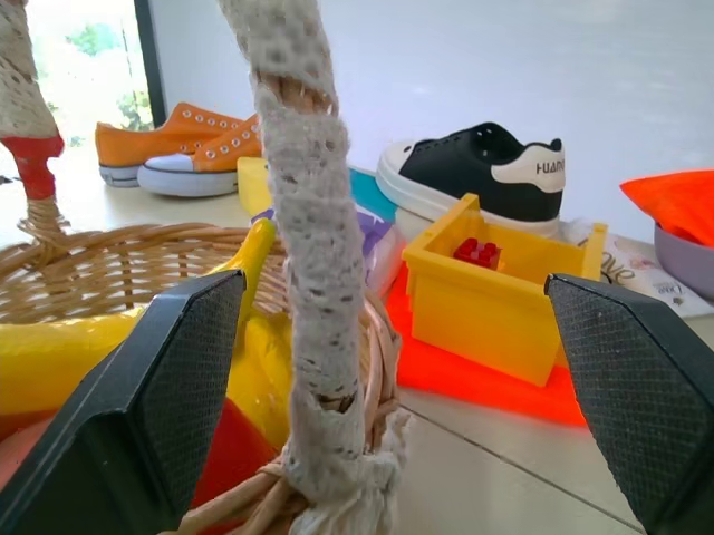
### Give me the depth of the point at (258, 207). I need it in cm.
50.7 centimetres

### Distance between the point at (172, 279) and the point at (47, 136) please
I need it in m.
0.097 metres

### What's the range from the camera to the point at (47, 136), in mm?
201 millimetres

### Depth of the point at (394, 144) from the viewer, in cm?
52.7 centimetres

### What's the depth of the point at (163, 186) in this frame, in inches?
21.4 inches

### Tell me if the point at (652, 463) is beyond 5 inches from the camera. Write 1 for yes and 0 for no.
0

